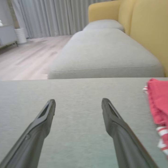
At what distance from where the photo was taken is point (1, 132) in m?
0.195

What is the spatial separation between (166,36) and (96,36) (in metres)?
0.507

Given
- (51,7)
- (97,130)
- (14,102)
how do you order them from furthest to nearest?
1. (51,7)
2. (14,102)
3. (97,130)

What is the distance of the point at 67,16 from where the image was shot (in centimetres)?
329.3

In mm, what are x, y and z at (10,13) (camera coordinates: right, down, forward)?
(-1866, -1783, 2868)

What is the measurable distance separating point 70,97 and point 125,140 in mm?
215

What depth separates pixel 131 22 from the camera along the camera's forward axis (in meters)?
1.374

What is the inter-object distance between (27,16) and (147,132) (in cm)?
420.6

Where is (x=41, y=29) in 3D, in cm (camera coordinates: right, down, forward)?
(-128.5, -165.7, 353.8)

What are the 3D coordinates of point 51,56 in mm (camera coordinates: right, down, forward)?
(-526, -440, 1859)

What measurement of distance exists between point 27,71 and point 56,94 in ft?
4.325

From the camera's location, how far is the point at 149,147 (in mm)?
161

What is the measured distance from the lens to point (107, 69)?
0.520m

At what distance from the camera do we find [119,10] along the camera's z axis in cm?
231.0

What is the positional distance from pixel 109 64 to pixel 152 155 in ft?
1.376

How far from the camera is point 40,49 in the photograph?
2.304m

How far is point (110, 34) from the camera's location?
98.8 cm

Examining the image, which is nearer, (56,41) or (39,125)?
(39,125)

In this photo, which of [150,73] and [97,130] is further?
[150,73]

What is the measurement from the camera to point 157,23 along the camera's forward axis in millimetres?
680

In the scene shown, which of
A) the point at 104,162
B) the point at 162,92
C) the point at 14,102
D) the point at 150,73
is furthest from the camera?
the point at 150,73

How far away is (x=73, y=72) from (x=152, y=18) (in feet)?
2.070

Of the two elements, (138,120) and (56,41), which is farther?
(56,41)
